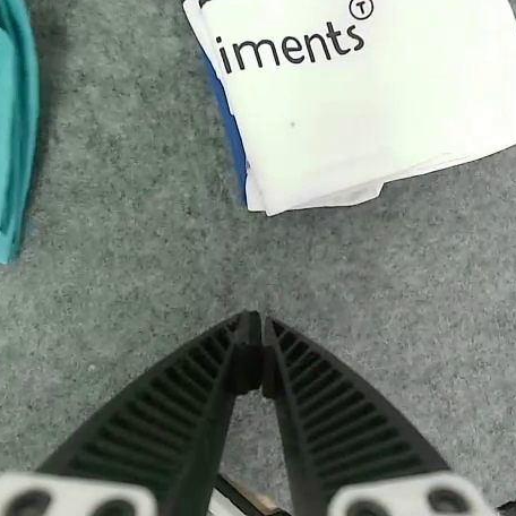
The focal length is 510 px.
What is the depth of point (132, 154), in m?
0.254
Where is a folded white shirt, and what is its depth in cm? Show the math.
Location: (375, 86)
Edges: (218, 103), (512, 9)
Size in the image = √((512 − 218)² + (103 − 9)²) = 309 px
Physical size ≈ 14.7 cm
Distance = focal length × physical size ÷ size in the image = 510 × 14.7 ÷ 309 = 24.3 cm
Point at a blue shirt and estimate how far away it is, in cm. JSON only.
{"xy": [225, 113], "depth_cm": 25.1}
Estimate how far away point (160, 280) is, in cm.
25.5
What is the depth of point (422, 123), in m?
0.242
